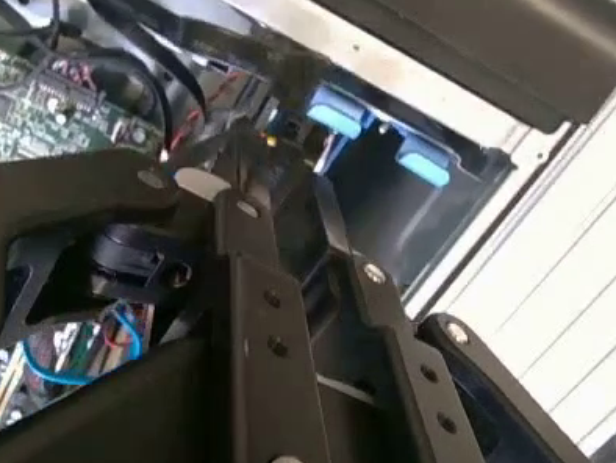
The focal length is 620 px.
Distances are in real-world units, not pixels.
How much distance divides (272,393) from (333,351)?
0.04 metres

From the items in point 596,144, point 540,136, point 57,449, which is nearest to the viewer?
point 57,449

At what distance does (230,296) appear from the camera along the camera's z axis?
0.09 metres

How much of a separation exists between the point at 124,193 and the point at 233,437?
0.05 meters

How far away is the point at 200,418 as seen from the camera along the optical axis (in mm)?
79

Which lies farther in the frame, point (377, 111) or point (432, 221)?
point (432, 221)

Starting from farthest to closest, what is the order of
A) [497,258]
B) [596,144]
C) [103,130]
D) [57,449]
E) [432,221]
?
[497,258] → [596,144] → [103,130] → [432,221] → [57,449]

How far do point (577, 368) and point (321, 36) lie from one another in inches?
14.19

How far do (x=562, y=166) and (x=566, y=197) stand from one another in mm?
21

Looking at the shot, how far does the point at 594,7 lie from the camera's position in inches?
6.51

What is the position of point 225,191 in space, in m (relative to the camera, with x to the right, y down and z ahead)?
(-0.017, -0.008, 0.129)

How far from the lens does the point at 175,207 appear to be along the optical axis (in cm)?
11.3

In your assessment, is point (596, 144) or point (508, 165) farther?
point (596, 144)

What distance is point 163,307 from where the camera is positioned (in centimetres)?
11.4

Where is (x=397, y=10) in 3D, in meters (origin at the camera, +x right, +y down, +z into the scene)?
(0.023, -0.056, 0.156)

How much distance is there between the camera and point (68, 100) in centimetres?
31.1

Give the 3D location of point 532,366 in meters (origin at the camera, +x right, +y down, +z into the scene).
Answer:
(0.150, 0.091, 0.434)

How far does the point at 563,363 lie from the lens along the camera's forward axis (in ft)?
1.43

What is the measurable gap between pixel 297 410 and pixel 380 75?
11.0 centimetres

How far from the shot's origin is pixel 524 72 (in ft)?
0.55

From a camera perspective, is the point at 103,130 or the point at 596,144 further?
the point at 596,144

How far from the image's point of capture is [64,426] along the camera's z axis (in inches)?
2.67

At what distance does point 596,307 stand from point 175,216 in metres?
0.37
